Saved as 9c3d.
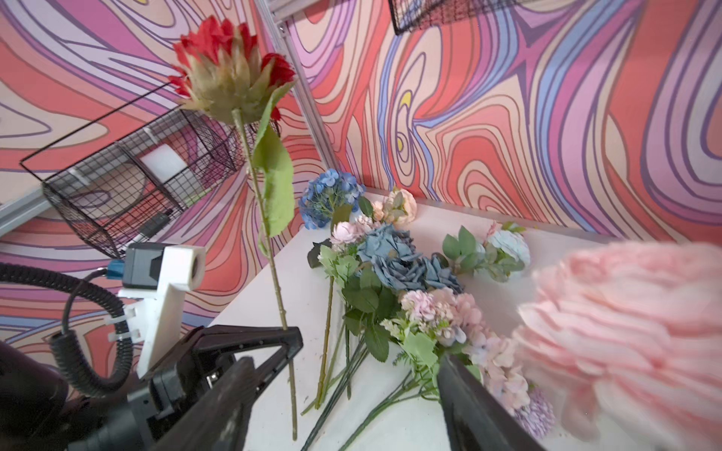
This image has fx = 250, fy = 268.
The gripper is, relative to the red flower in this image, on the right.
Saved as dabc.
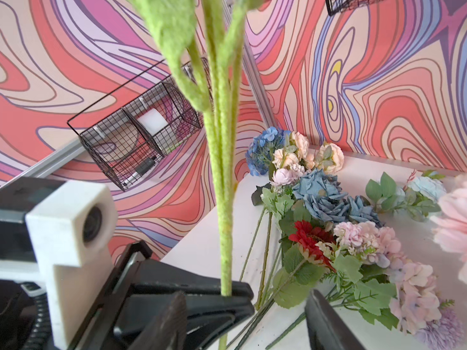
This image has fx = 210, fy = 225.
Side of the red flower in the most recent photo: right.
